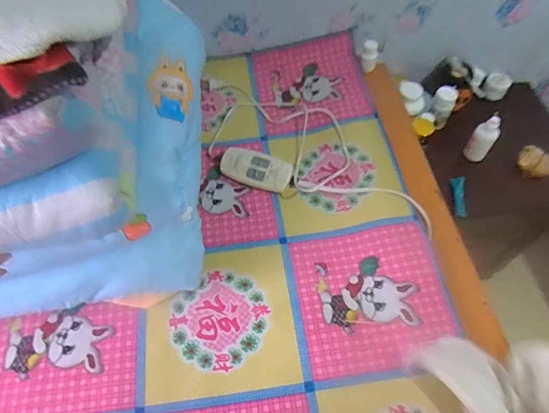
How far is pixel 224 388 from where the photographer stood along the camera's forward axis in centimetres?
53.6

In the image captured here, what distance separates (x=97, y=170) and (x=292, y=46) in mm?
548

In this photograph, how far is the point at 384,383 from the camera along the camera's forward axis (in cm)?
53.8

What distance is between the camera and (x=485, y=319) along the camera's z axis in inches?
22.73

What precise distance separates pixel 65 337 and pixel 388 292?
0.46m

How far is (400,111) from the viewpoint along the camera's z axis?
0.79 metres

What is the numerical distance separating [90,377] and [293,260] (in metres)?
0.32

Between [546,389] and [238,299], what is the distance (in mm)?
403

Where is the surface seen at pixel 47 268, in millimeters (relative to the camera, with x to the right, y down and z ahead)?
(-263, 71, 474)

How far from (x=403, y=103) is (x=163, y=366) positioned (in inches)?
24.47

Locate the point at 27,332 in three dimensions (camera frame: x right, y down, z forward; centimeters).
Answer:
(-34.0, 17.3, 56.3)

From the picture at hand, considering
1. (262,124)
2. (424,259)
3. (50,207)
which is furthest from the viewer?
(262,124)

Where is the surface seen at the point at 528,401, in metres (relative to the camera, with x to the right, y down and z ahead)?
(0.308, 0.236, 0.502)

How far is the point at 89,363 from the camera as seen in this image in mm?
545

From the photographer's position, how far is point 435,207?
26.34 inches

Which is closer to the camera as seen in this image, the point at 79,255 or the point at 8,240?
the point at 8,240

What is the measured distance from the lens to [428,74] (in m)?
0.91

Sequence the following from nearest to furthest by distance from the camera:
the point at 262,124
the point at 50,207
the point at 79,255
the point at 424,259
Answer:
the point at 50,207
the point at 79,255
the point at 424,259
the point at 262,124

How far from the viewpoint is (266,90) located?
2.685ft

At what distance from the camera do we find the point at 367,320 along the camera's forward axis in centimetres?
58.0

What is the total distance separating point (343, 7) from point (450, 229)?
43.9 cm

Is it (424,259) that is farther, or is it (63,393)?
(424,259)

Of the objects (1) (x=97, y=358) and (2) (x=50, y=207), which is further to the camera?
(1) (x=97, y=358)
